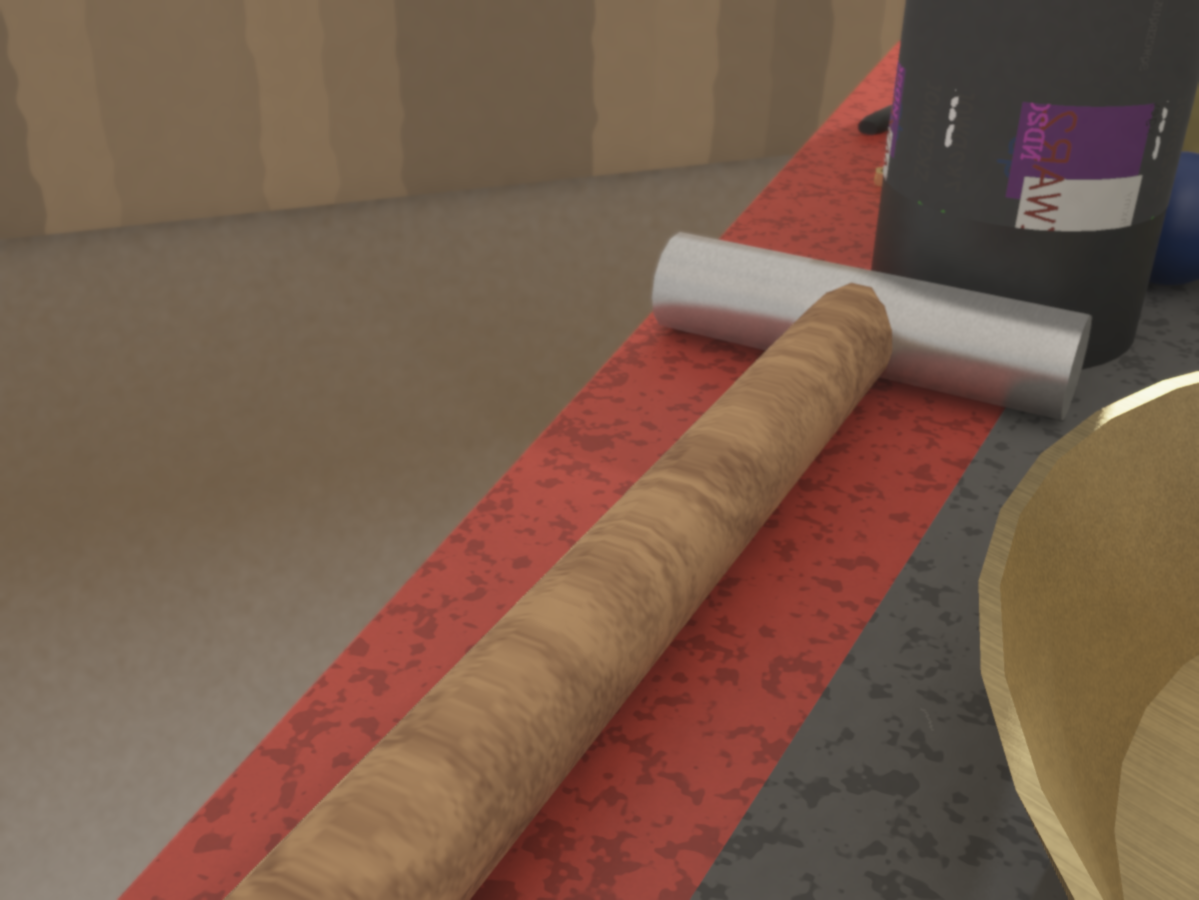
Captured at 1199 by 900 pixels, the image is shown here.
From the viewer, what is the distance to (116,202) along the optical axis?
9.925ft

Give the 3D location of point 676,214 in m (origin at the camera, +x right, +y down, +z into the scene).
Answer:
(0.191, -0.582, 3.187)

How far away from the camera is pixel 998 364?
1.027 feet

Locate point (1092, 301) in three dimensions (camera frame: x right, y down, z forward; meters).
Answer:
(0.129, -0.039, 0.336)

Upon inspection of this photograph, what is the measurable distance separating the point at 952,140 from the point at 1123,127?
0.131 ft

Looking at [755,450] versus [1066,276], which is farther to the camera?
[1066,276]

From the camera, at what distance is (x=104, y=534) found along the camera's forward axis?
1944 millimetres

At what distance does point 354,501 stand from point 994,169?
5.862 feet

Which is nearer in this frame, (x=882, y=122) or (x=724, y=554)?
(x=724, y=554)

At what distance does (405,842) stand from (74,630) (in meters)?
1.729

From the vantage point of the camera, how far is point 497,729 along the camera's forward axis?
0.617 feet

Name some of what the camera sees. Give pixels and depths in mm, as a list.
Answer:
- hammer [654,557]: 227 mm

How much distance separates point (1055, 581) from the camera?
20.6 cm

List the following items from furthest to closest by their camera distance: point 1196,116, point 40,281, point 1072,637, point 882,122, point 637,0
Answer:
1. point 637,0
2. point 40,281
3. point 882,122
4. point 1196,116
5. point 1072,637

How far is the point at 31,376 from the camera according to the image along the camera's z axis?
2.385 metres

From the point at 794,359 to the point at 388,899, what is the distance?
6.51 inches

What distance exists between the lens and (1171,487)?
23.6 cm

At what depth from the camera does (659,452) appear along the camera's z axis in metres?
0.307
